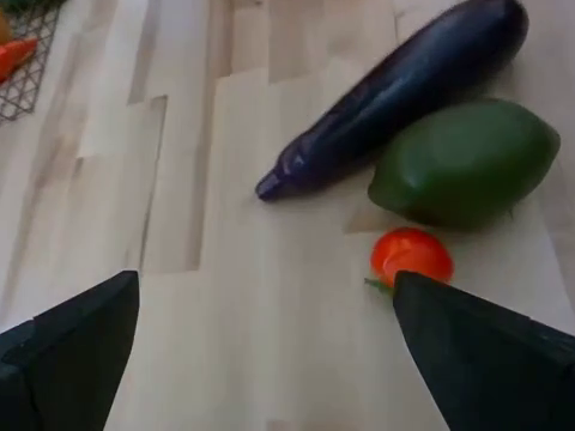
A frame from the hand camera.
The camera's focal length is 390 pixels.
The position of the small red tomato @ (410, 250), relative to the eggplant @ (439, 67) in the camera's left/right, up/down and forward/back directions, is 0.026m left, 0.088m down and 0.025m back.
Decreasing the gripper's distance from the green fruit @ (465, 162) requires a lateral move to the right.
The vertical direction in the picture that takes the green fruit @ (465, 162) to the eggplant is up.
